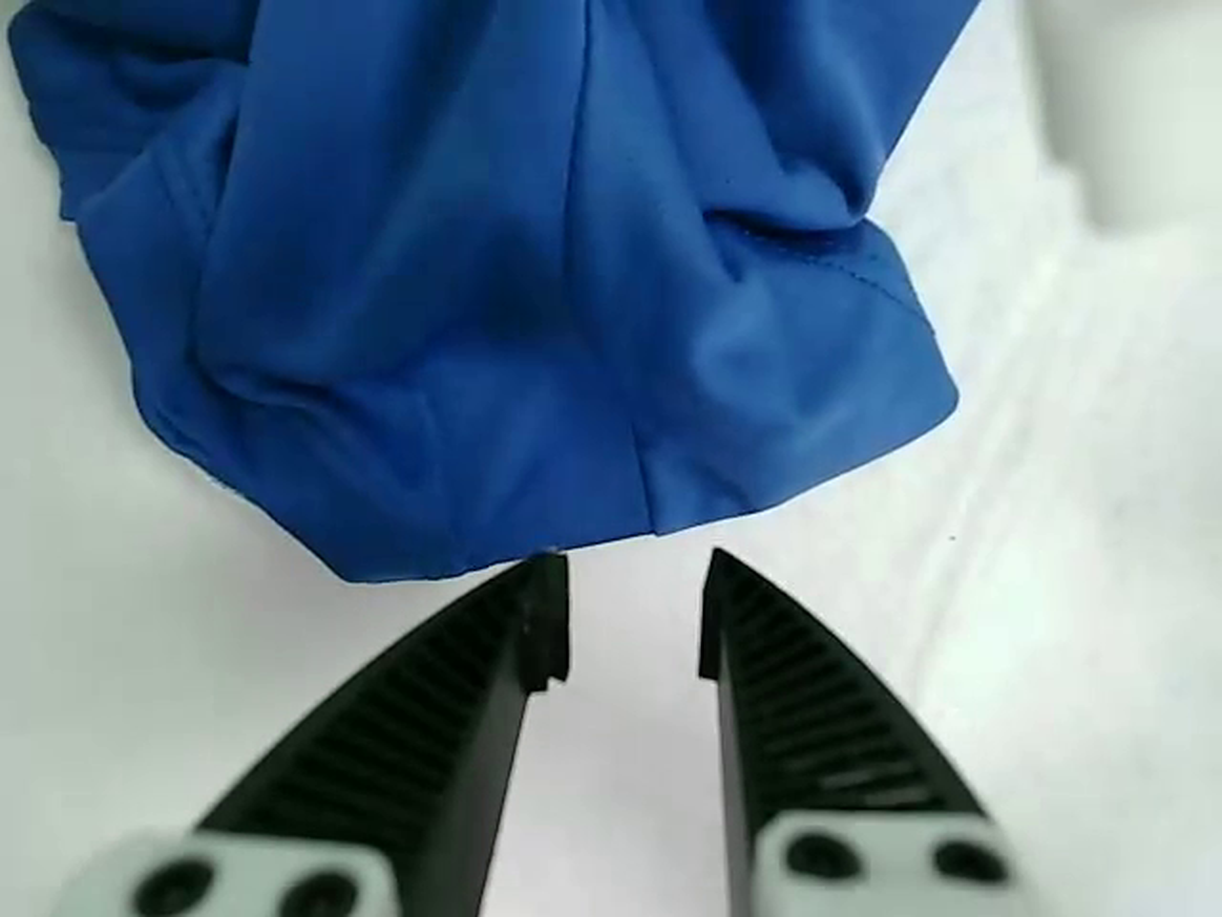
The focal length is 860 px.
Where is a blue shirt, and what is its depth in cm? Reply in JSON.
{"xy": [518, 266], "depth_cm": 13.7}
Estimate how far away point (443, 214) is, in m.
0.13
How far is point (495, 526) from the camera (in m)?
0.19
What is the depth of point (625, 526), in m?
0.19
